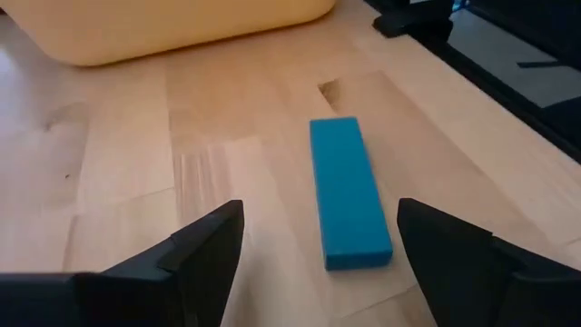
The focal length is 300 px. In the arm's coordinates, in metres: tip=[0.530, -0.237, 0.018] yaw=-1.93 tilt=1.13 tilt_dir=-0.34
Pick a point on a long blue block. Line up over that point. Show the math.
Long blue block: at (349, 192)
Spot straight below the gripper: (320, 218)
Gap right in the image ≈ 0.012 m
Gap up in the image ≈ 0.011 m
Image right, in the arm's axes = (cos(yaw), sin(yaw)) = (cos(-1.93), sin(-1.93)) = (-0.352, -0.936)
Image up, in the arm's axes = (-sin(yaw), cos(yaw)) = (0.936, -0.352)
Move = gap right × image right + gap up × image up = 0.012 × (-0.352, -0.936) + 0.011 × (0.936, -0.352) = (0.006, -0.015) m
Goal = tip + move = (0.530, -0.237) + (0.006, -0.015) = (0.536, -0.252) m
Distance to move = √(0.006² + (-0.015)²) = 0.016 m
Lined up before the move (within 0.02 m)? 0.016 < 0.02, so yes
